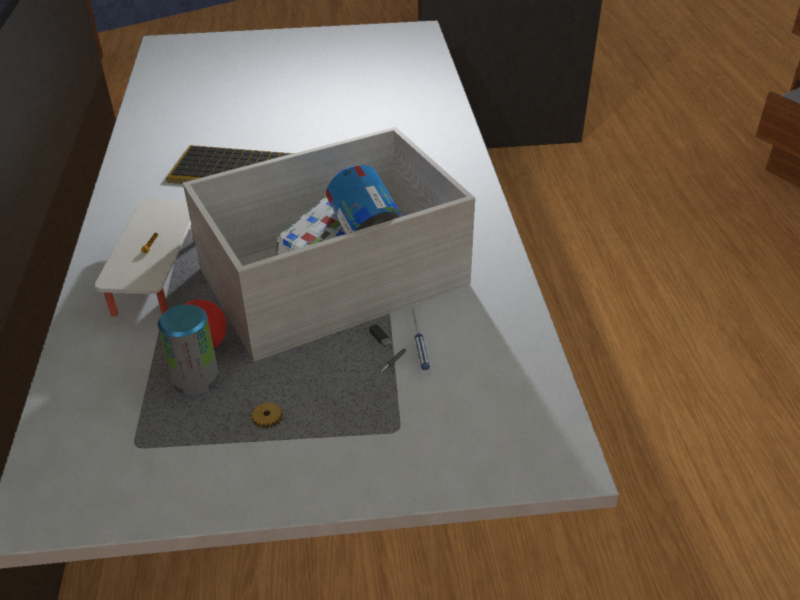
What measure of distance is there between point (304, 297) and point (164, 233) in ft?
1.026

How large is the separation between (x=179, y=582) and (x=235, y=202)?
0.777m

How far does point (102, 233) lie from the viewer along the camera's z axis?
59.14 inches

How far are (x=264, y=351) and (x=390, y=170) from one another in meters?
0.434

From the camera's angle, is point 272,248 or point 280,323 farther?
point 272,248

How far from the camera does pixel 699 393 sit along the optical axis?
2.004 m

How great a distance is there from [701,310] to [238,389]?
1480 millimetres

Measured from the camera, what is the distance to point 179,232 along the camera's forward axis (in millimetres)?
1374

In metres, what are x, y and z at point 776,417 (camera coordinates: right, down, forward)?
(0.880, 0.275, 1.943)

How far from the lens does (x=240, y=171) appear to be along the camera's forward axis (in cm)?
133.6

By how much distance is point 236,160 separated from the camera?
65.49 inches

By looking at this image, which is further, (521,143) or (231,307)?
(521,143)

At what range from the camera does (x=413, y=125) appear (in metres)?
1.804

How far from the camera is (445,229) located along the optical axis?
127.5 cm

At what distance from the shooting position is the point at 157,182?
163.5cm

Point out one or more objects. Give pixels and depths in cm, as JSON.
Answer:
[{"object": "plug", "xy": [379, 335], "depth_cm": 126.8}, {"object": "screwdriver", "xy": [421, 347], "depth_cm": 124.2}]

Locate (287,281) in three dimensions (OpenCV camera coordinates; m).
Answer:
(-0.160, -0.026, 1.183)

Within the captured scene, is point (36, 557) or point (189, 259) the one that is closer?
point (36, 557)
